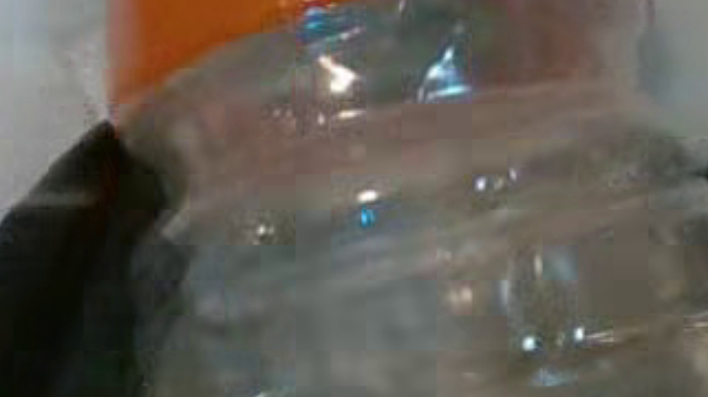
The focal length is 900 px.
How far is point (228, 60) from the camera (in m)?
0.077
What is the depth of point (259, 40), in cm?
7.6
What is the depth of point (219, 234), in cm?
7.8
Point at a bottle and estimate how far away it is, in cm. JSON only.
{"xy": [470, 380], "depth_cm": 6.9}
